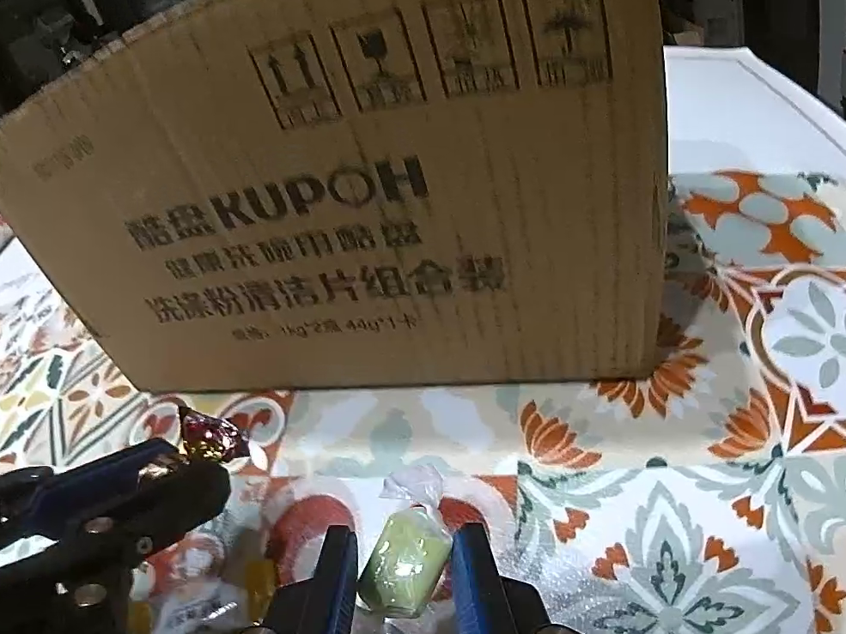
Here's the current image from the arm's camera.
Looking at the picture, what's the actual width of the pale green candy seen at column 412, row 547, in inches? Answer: 0.7 in
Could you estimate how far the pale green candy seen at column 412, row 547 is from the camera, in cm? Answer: 12.2 cm
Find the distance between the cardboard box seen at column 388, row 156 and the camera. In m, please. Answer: 0.123 m
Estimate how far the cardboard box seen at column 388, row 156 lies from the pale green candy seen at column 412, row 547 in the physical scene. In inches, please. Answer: 3.8 in
